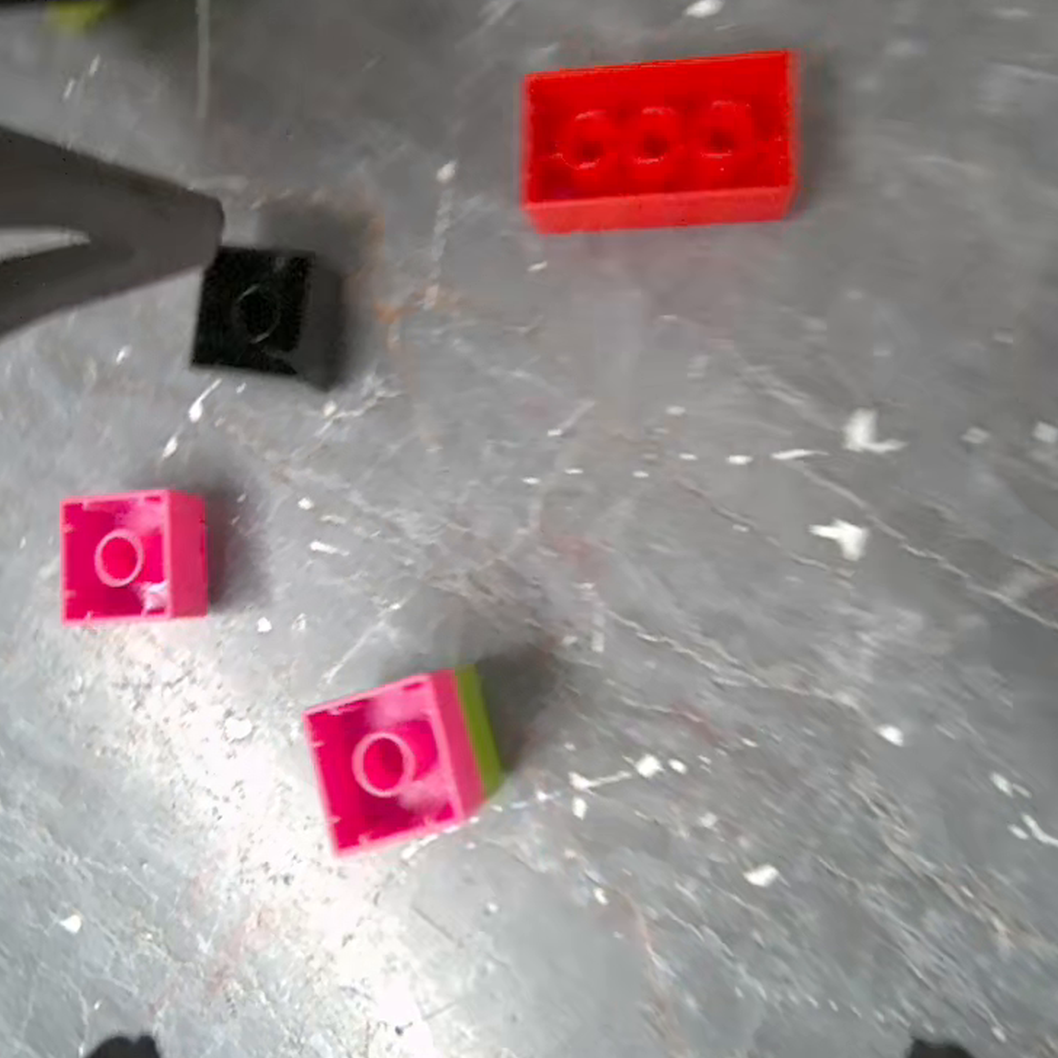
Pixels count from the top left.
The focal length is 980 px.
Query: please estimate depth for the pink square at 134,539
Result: approximately 10.0 inches
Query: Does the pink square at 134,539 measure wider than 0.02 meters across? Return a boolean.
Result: true
